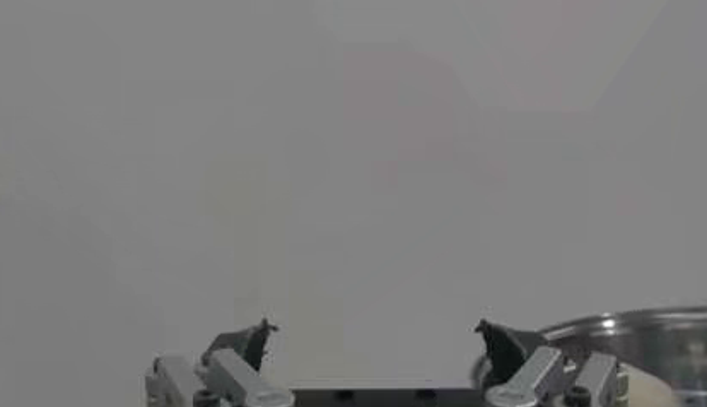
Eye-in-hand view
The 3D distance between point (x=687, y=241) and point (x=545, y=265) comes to 17 cm.
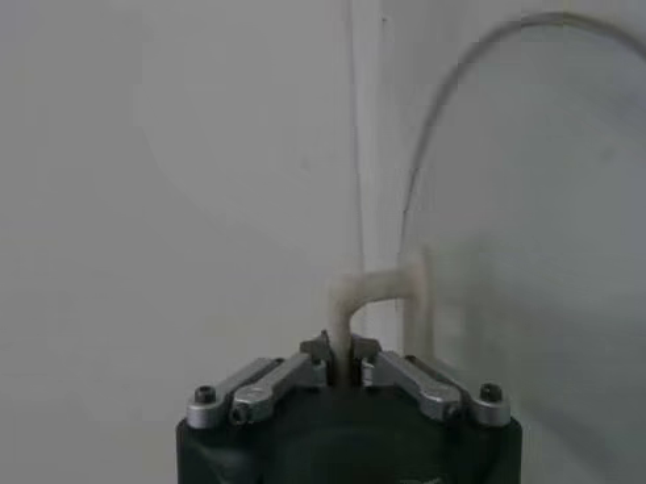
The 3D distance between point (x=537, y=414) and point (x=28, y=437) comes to 52 cm.
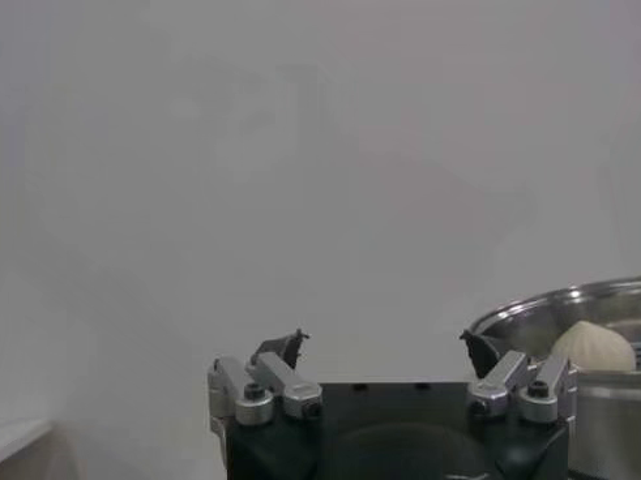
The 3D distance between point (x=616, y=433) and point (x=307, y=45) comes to 57 cm.
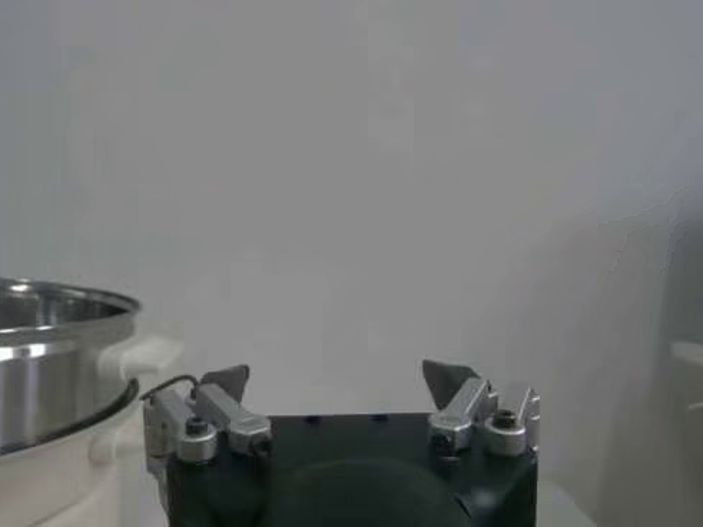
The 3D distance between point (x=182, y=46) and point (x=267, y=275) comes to 32 cm.
